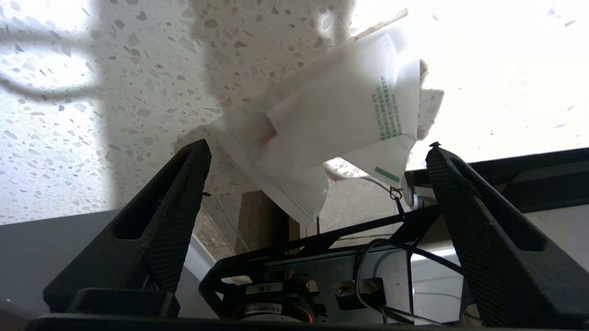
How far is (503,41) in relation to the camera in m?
0.12

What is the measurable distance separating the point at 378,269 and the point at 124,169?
9.64 inches

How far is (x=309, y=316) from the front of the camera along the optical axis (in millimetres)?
322

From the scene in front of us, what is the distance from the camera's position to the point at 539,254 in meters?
0.07

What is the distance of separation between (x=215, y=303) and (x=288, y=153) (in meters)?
0.28

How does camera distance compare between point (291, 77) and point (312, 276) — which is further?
point (312, 276)

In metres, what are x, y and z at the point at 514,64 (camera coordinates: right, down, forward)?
(0.089, -0.043, 0.123)

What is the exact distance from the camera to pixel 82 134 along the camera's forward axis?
146 mm

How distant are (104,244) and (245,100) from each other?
82 mm

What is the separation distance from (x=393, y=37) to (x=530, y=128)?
9.1 centimetres

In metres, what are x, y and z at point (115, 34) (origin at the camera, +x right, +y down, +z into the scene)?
(-0.068, -0.050, 0.112)

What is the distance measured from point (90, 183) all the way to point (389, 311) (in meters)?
0.32

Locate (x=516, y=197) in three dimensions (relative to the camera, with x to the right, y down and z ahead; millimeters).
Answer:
(217, 29, 295)

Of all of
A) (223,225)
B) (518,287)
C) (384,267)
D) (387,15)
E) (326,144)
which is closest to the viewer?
(518,287)

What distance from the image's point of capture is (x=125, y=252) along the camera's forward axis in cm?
7.0

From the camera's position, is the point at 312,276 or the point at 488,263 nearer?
the point at 488,263

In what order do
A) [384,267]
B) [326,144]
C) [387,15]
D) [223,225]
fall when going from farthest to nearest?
[223,225] > [384,267] > [326,144] > [387,15]

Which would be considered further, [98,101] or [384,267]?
[384,267]

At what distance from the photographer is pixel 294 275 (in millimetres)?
318

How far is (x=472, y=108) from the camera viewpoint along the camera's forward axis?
13.8 cm

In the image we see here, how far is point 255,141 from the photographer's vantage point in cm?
14.5

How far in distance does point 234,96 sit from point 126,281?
89 mm

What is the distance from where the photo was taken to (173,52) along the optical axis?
117 millimetres
